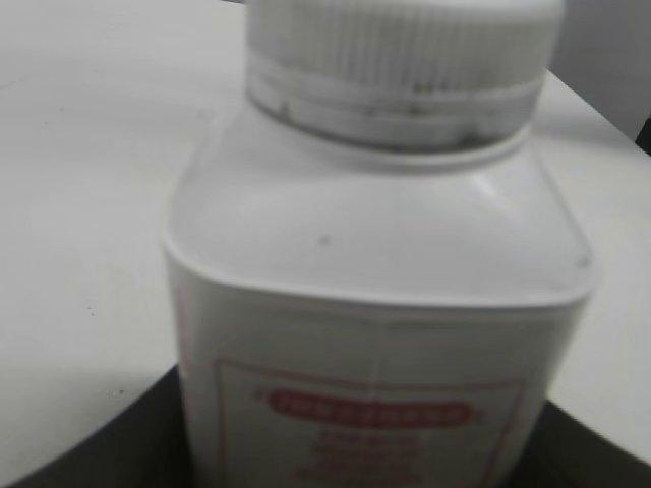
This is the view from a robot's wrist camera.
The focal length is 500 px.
So how far away from us is the spot at pixel (x=61, y=194) in this picture? In millimeters, please. -> approx. 207 mm
Let me know the depth of the spot at pixel (x=84, y=97). In millimeters, please. -> approx. 295 mm
checking depth order, the spot at pixel (x=119, y=301) or the spot at pixel (x=73, y=73) nearer the camera? -> the spot at pixel (x=119, y=301)
Does the spot at pixel (x=46, y=119) fall at a range of less than 200 mm from the camera? Yes or no? -> no
Give me the depth of the spot at pixel (x=588, y=19). In millimeters, please. -> approx. 568 mm
How far apart, point to point, are the spot at pixel (x=84, y=97) and the spot at pixel (x=61, y=194)? In millimeters, please. -> approx. 113 mm
i need the depth for the spot at pixel (x=2, y=218)
In millimeters, please. -> approx. 188 mm
